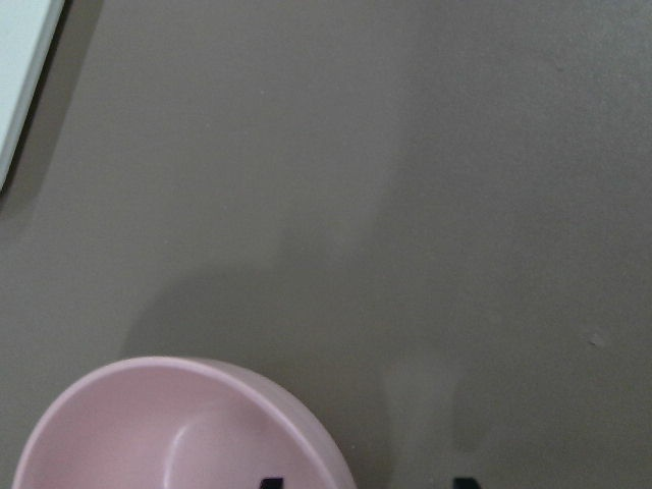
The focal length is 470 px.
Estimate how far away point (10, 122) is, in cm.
23.6
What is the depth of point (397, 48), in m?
0.19
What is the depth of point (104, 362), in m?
0.23
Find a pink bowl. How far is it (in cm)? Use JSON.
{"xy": [150, 422], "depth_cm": 19.5}
